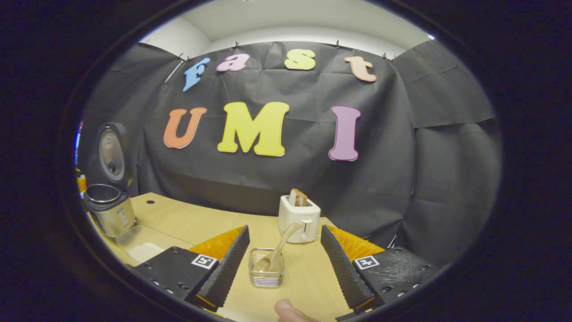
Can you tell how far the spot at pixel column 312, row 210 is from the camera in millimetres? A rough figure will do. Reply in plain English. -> The distance between the lens and the spot at pixel column 312, row 210 is 479 millimetres.
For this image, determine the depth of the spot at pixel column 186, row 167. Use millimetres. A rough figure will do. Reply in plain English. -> The camera sees the spot at pixel column 186, row 167 at a depth of 715 millimetres.
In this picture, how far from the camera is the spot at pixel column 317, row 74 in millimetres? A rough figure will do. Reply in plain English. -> From the lens, the spot at pixel column 317, row 74 is about 661 millimetres away.
